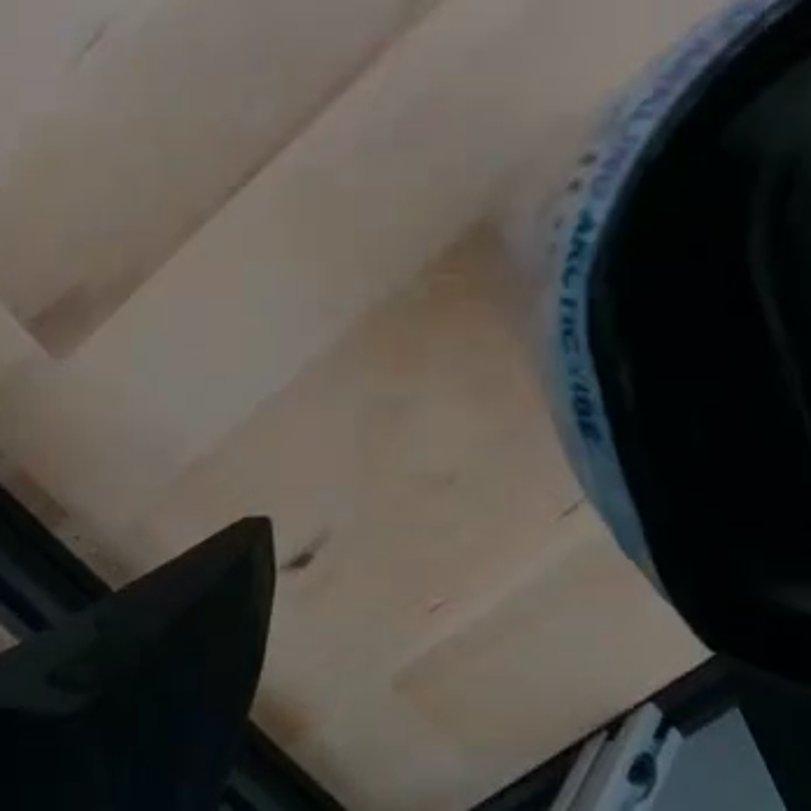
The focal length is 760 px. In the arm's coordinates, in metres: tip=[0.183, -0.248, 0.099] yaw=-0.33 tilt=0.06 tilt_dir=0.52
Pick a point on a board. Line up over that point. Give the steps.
Board: pixel (127, 208)
Where the gripper would land: (455, 373)
Offset right in the picture ≈ -0.090 m
Offset up in the picture ≈ 0.046 m
Picture right, in the arm's axes = (cos(yaw), sin(yaw)) = (cos(-0.33), sin(-0.33)) = (0.946, -0.324)
Picture up, in the arm's axes = (-sin(yaw), cos(yaw)) = (0.324, 0.946)
Move = offset right * picture right + offset up * picture up = -0.090 * (0.946, -0.324) + 0.046 * (0.324, 0.946) = (-0.070, 0.073) m
Goal = tip + move = (0.183, -0.248) + (-0.070, 0.073) = (0.113, -0.175) m
Length of the move = sqrt((-0.070)^2 + 0.073^2) = 0.101 m
Lined up before moving (within 0.02 m)? 0.101 >= 0.02, so no
